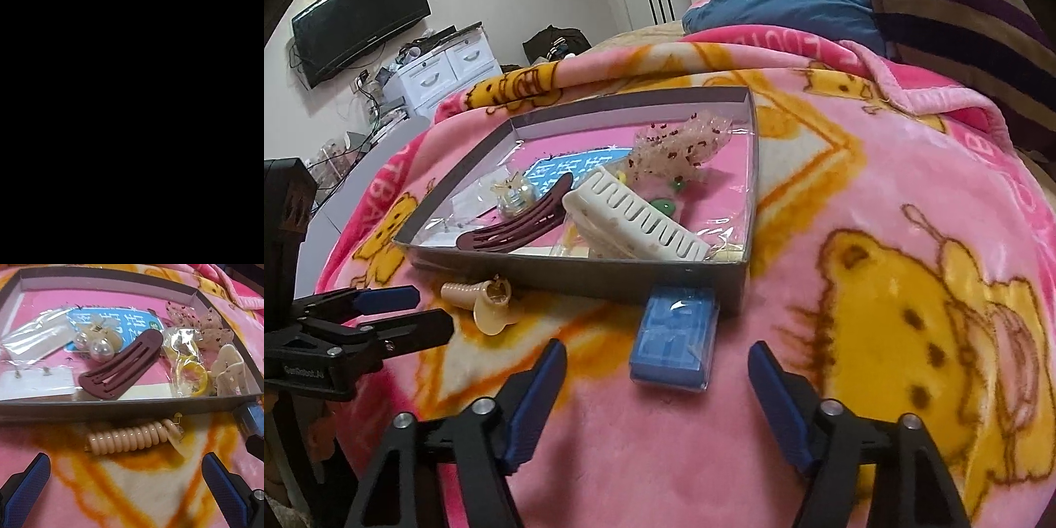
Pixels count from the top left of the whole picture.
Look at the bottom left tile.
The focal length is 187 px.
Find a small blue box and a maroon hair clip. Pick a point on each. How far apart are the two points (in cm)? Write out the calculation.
Small blue box: pixel (252, 420), depth ≈ 16.2 cm
Maroon hair clip: pixel (122, 366), depth ≈ 16.5 cm
Difference across the image ≈ 14.6 cm
Depth difference = 16.5 − 16.2 = 0.3 cm
Total distance = √(difference across the image² + depth difference²) = √(14.6² + 0.3²) = 14.6 cm
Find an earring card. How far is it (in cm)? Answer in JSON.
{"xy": [34, 384], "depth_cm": 13.3}
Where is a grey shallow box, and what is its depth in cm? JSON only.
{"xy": [95, 410], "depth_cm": 12.0}
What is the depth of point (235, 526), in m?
0.060
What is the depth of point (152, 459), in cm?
14.0
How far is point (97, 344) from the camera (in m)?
0.158
